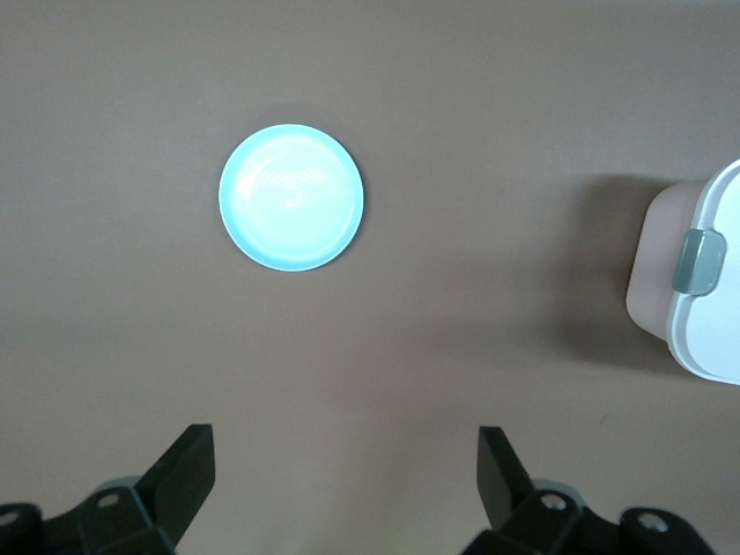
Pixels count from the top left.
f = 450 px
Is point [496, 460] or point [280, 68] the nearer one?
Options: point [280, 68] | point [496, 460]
point [496, 460]
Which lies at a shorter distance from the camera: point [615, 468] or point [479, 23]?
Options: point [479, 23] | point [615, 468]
point [479, 23]
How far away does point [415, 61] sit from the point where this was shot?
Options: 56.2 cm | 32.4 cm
56.2 cm
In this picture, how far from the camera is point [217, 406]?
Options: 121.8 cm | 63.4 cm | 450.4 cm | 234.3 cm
63.4 cm
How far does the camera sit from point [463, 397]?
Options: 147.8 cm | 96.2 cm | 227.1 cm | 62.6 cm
62.6 cm
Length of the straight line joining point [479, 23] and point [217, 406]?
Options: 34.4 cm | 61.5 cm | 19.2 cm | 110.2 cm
61.5 cm
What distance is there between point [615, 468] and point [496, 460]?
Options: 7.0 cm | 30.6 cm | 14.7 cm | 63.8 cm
63.8 cm
